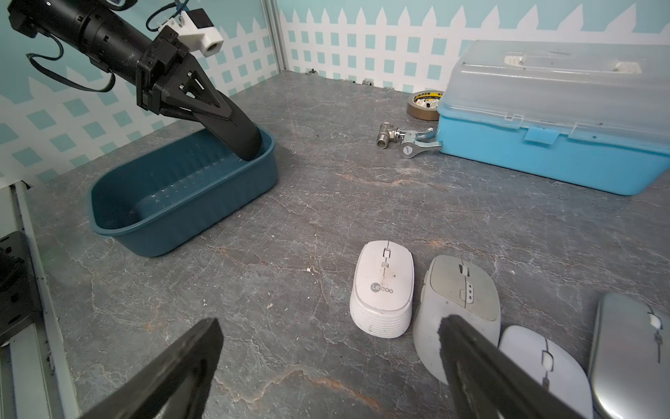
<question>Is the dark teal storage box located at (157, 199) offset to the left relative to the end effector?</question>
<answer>yes</answer>
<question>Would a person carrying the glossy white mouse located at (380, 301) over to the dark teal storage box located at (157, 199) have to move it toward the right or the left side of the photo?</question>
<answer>left</answer>
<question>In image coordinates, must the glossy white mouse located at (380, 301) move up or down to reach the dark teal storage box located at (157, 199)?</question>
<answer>up</answer>
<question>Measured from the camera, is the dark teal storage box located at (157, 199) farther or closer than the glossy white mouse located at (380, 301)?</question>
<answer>farther</answer>
